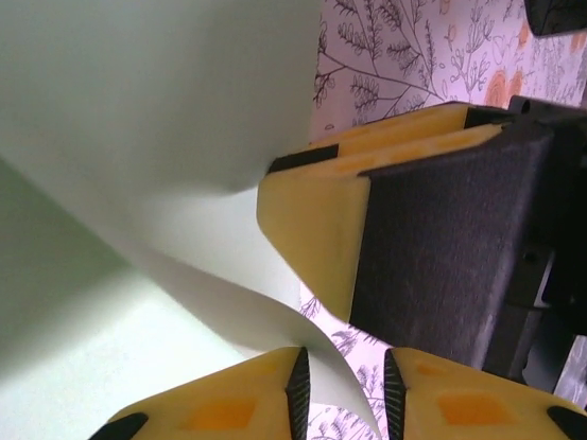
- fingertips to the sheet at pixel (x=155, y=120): left by 44 millimeters, up by 50 millimeters, forward by 24 millimeters
